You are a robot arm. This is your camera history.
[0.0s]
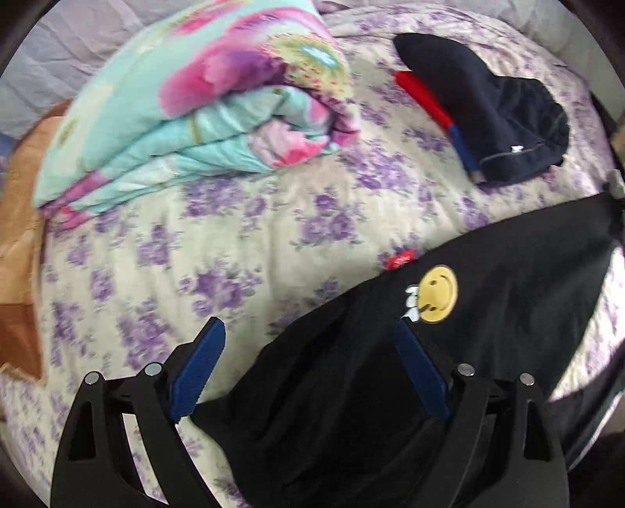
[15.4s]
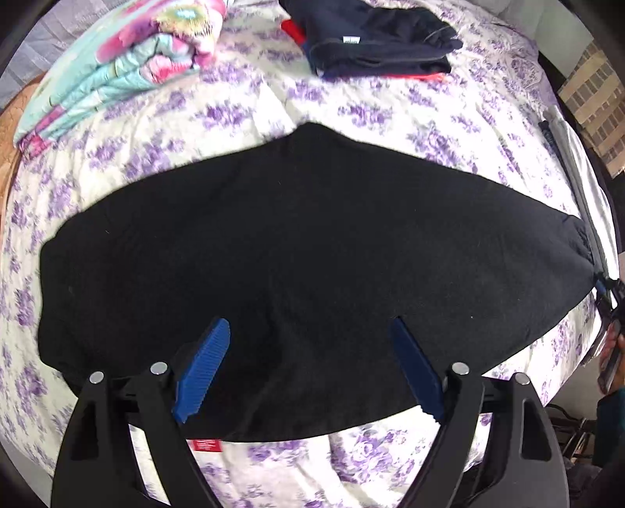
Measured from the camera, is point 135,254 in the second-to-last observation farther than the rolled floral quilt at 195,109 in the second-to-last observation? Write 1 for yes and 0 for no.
1

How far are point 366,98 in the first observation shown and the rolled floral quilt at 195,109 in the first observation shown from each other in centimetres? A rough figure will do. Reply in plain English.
Measured in 3D, the distance from point 366,98 in the first observation shown to the rolled floral quilt at 195,109 in the first observation shown is 21 cm.

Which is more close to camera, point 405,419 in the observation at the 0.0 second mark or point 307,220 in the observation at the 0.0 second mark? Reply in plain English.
When point 405,419 in the observation at the 0.0 second mark and point 307,220 in the observation at the 0.0 second mark are compared by distance to the camera, the closer is point 405,419 in the observation at the 0.0 second mark.

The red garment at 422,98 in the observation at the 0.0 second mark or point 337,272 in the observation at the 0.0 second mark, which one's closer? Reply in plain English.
Point 337,272 in the observation at the 0.0 second mark and the red garment at 422,98 in the observation at the 0.0 second mark differ in depth, and the closer of them is point 337,272 in the observation at the 0.0 second mark.

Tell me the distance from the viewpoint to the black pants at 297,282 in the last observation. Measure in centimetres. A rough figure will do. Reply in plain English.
Seen from the camera, the black pants at 297,282 in the last observation lies at a depth of 16 cm.

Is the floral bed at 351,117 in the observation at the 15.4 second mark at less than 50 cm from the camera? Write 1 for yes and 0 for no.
1

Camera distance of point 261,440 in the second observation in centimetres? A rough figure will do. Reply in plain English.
Point 261,440 in the second observation is at a depth of 13 cm.

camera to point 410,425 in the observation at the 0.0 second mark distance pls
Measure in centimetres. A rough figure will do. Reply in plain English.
In camera coordinates, point 410,425 in the observation at the 0.0 second mark has a depth of 12 cm.

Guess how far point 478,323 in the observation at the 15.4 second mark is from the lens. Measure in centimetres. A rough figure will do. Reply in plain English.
From the look of it, point 478,323 in the observation at the 15.4 second mark is 17 cm from the camera.

